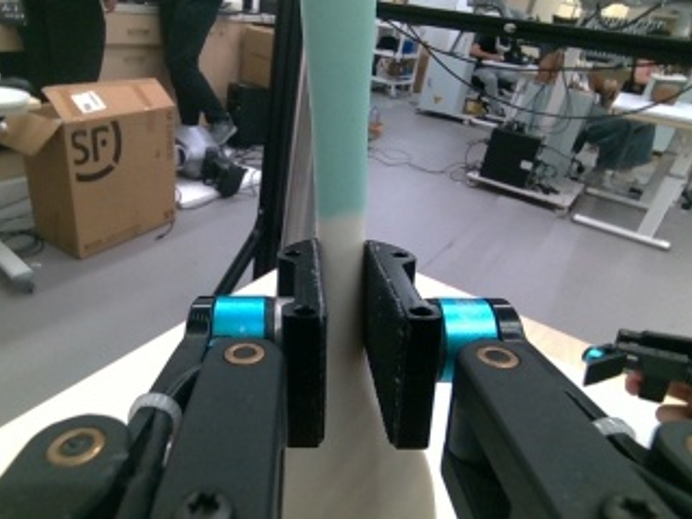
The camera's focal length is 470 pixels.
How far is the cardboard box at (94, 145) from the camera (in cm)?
182.3
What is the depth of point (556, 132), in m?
3.02
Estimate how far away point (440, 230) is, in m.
2.46
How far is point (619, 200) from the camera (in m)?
3.21
